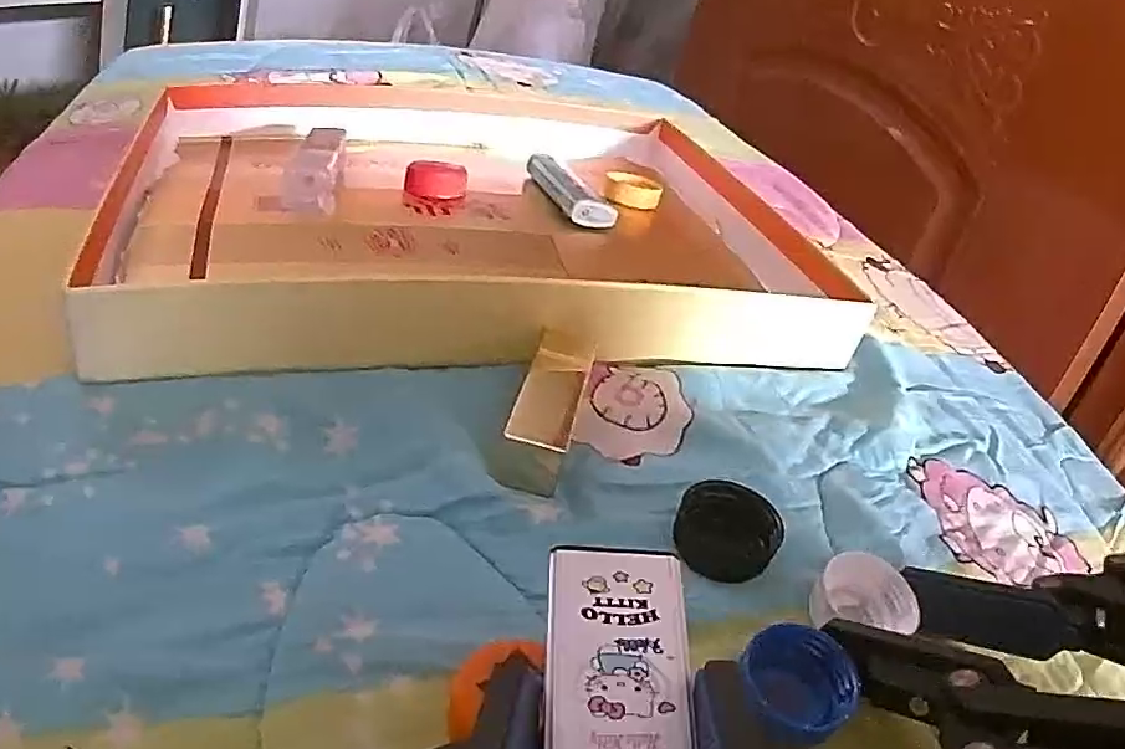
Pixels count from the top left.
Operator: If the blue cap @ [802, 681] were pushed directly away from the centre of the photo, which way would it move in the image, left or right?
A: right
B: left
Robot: A
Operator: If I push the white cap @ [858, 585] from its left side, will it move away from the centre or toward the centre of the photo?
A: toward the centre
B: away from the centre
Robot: B
